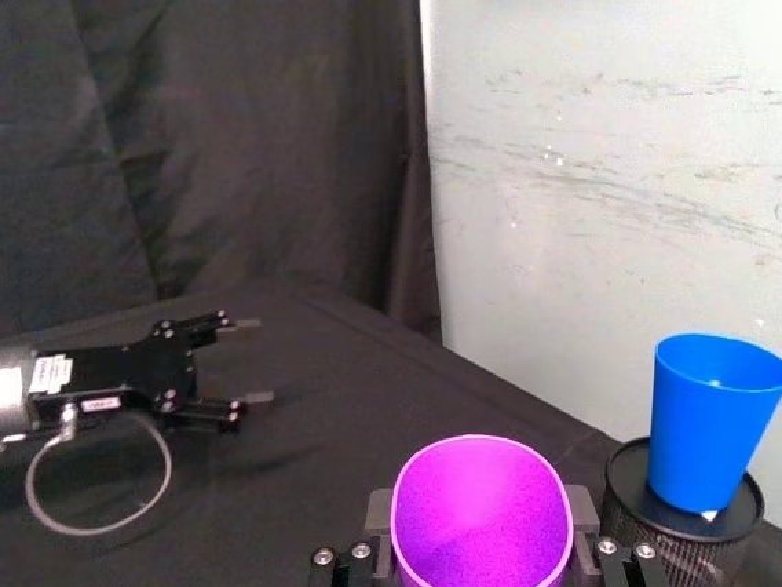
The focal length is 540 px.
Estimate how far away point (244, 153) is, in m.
0.786
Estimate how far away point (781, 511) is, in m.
0.676
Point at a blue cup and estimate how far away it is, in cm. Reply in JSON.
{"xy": [711, 434], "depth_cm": 26.0}
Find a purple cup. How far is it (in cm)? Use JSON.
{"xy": [482, 516], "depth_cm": 17.3}
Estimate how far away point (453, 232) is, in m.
1.029
